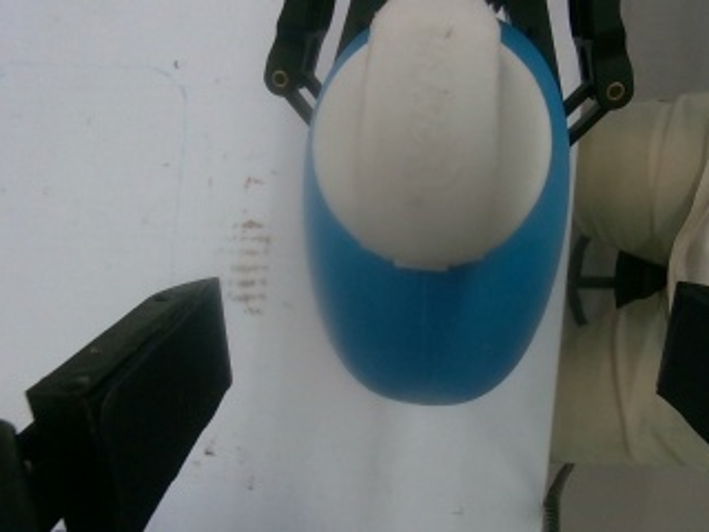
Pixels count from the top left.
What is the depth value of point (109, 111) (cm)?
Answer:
40.5 centimetres
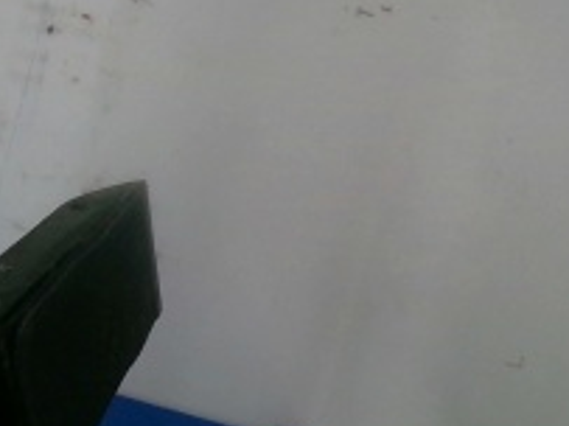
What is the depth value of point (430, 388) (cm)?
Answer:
26.2 centimetres
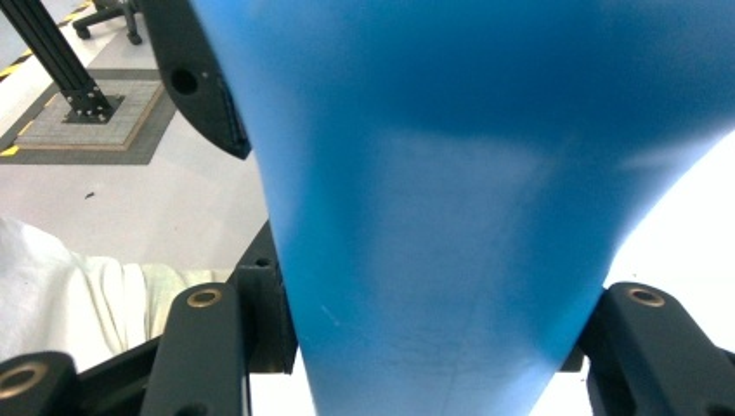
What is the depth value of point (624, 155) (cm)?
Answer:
4.0 centimetres
